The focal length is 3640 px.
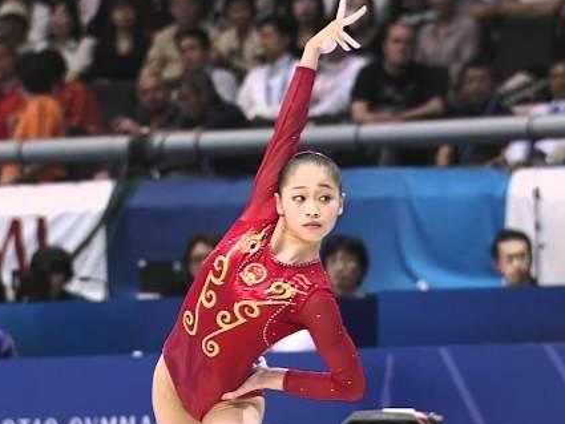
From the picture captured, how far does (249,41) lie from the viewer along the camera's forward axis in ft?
68.7

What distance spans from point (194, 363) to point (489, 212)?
248 inches

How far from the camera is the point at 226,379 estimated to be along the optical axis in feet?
37.9

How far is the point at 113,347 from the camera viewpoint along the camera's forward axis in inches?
666

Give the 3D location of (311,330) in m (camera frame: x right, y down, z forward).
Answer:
(0.09, 0.37, 11.52)

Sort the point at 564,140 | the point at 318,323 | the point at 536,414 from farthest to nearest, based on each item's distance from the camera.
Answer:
the point at 564,140 → the point at 536,414 → the point at 318,323

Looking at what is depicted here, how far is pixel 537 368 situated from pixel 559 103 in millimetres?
3937

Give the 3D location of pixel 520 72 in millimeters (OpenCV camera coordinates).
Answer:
(1262, -741, 19303)

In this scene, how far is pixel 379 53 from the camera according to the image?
20.0m

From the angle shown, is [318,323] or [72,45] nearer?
[318,323]

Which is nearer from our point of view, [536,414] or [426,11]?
[536,414]

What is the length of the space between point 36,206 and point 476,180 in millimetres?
2441

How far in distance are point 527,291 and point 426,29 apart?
454cm

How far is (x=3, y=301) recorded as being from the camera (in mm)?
17915

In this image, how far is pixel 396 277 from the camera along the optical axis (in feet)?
59.6

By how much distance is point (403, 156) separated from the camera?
19.3 metres

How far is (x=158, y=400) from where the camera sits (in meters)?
12.0

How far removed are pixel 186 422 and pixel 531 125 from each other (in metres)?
5.61

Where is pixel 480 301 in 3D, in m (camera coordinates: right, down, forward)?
(0.87, 0.39, 15.97)

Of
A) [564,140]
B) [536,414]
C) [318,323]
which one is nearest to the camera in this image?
[318,323]

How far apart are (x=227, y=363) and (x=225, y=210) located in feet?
21.7

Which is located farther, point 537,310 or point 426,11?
point 426,11

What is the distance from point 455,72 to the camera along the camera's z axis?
19598 mm
